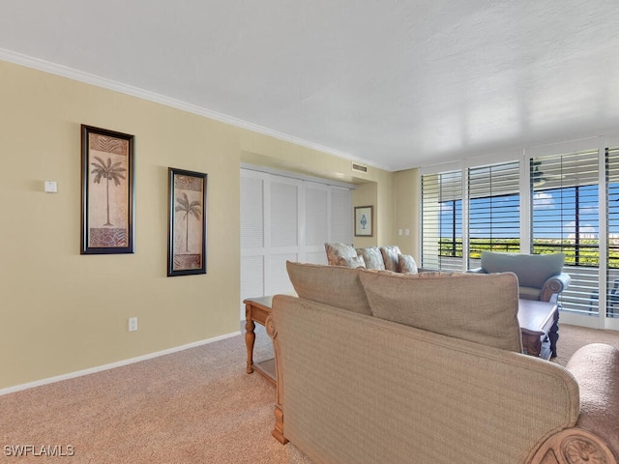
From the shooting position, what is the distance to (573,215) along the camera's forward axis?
157 inches

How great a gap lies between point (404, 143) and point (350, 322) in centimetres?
365

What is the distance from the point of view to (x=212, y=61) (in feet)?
7.49

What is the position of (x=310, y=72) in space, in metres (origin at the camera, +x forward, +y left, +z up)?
(2.42, -0.01, 1.25)

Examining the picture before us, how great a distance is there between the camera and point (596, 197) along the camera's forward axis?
12.6 feet

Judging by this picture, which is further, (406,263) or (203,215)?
(406,263)

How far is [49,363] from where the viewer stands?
7.66 feet

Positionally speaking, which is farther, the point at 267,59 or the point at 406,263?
the point at 406,263

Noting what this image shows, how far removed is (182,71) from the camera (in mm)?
2422

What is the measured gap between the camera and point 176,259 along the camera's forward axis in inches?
117

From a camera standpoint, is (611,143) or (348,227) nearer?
(611,143)

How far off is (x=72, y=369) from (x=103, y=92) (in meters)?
2.27

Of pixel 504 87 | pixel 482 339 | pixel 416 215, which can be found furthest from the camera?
pixel 416 215

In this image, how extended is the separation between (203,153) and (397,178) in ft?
13.0

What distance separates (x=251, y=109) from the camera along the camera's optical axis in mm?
3176

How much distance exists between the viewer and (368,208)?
5.73 meters

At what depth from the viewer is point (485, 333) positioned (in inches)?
38.5

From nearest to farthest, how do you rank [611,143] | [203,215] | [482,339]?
[482,339] → [203,215] → [611,143]

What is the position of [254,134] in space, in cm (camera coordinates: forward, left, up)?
(367, 65, 116)

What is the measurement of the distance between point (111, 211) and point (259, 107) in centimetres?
167

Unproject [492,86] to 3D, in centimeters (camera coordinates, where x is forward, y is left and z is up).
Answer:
(262, -156, 124)

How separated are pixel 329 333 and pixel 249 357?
1.40m

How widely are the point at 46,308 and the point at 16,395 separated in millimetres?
591
